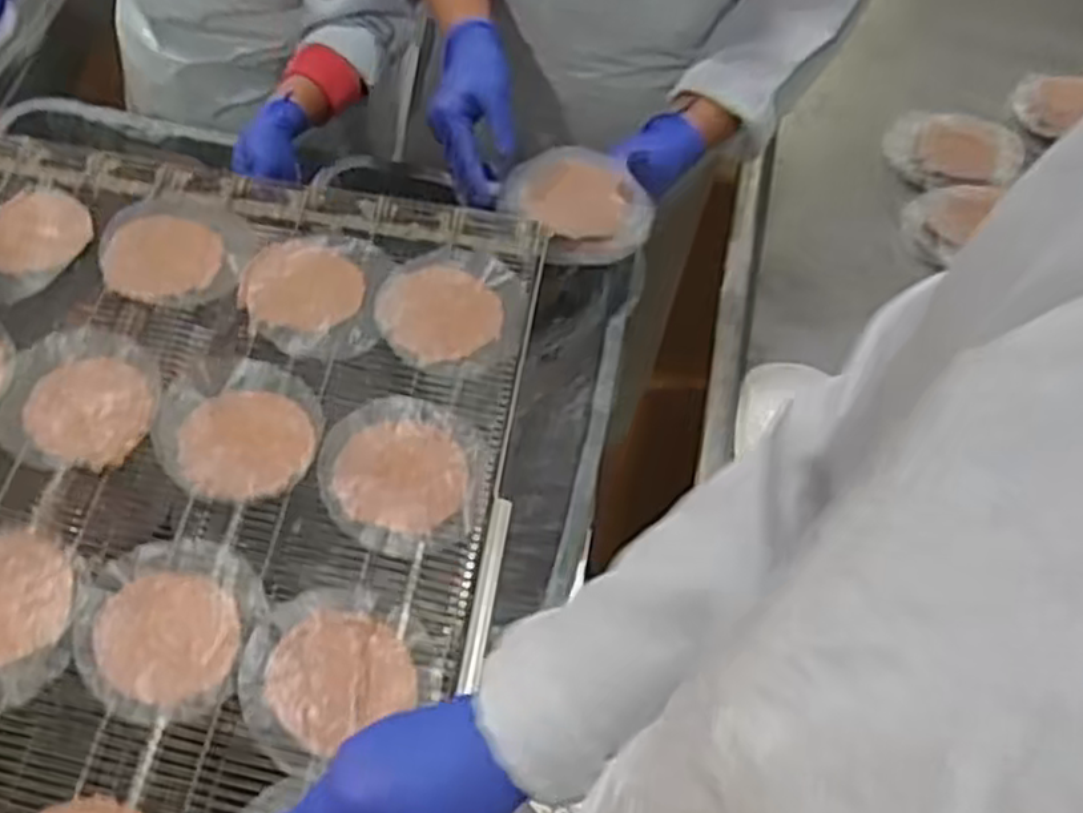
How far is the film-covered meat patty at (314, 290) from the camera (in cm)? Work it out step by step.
Opposite edges: (239, 282), (383, 281)
True size ≈ 11.4 cm
Size in the image = sqrt((383 - 239)^2 + (282 - 281)^2) = 144 px
Focal length ≈ 960 px
Depth = focal length * true size / size in the image = 960 * 11.4 / 144 = 76.0 cm
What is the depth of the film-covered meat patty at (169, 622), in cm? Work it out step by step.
Opposite edges: (75, 628), (253, 628)
True size ≈ 11.4 cm
Size in the image = 253 - 75 = 178 px
Depth = focal length * true size / size in the image = 960 * 11.4 / 178 = 61.5 cm
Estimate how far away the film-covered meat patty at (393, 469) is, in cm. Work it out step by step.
Opposite edges: (317, 478), (487, 478)
True size ≈ 12.0 cm
Size in the image = 487 - 317 = 170 px
Depth = focal length * true size / size in the image = 960 * 12.0 / 170 = 67.8 cm
